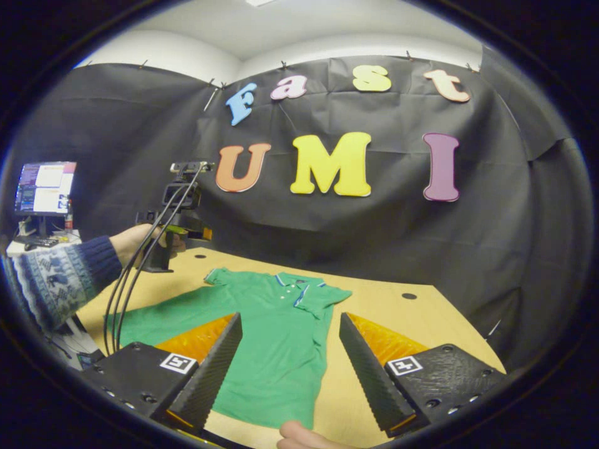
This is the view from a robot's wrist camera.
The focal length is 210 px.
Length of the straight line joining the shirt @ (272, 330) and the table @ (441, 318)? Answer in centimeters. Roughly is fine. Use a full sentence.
Measured in 3D, the distance from the shirt @ (272, 330) to the table @ (441, 318) is 43 centimetres.
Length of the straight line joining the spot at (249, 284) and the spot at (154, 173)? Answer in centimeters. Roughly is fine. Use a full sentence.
Measured in 3D, the distance from the spot at (249, 284) to the spot at (154, 173) is 83 centimetres.
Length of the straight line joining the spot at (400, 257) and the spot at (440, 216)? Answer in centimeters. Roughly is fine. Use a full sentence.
Measured in 3D, the distance from the spot at (400, 257) to the spot at (440, 216) is 24 centimetres.
